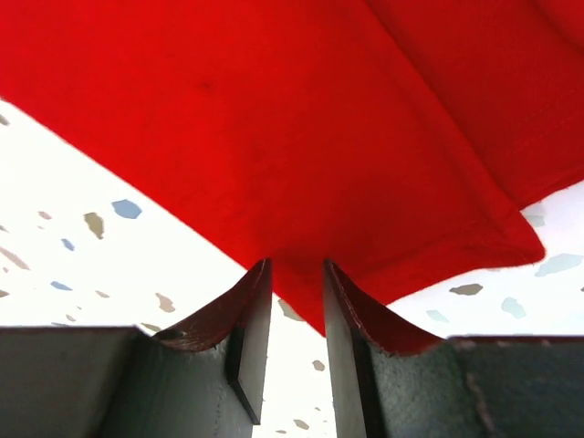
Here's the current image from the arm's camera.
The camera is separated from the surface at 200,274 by nineteen centimetres.
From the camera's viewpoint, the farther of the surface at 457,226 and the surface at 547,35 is the surface at 457,226.
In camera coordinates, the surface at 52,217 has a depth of eighteen centimetres.
